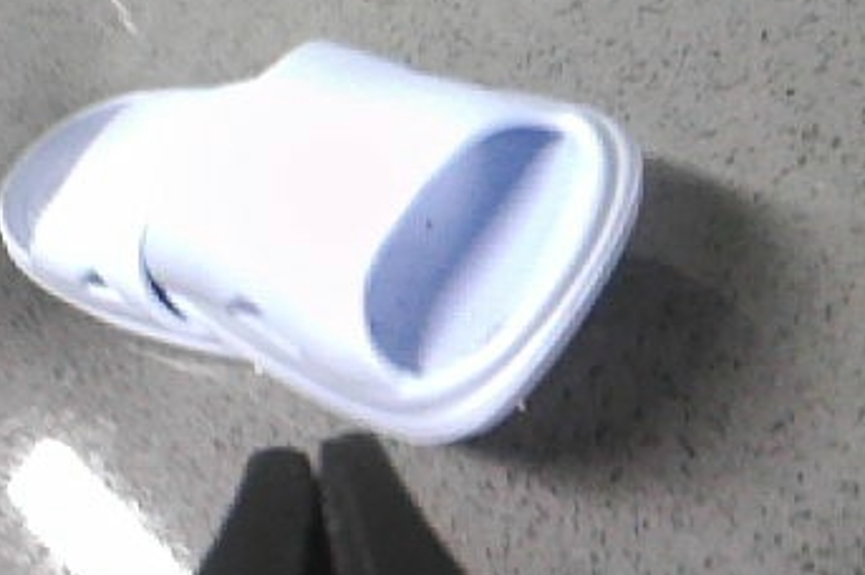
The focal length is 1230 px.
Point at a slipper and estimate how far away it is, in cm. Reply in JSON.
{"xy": [364, 225], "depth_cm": 28.5}
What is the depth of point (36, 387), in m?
0.468
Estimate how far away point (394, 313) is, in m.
0.283
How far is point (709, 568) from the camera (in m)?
0.287
